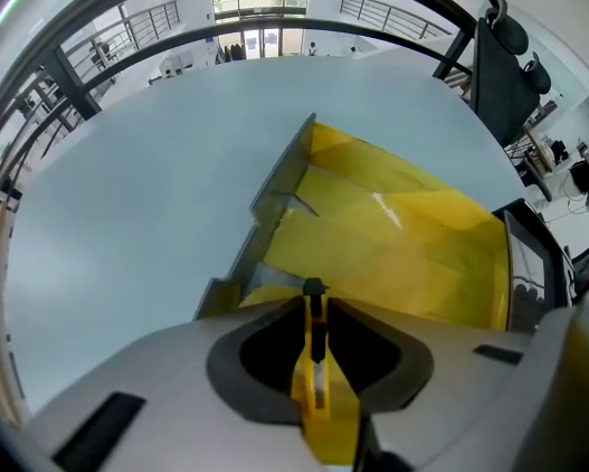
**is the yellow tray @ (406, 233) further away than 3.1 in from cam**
yep

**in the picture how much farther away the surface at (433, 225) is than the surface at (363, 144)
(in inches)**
0.9 in

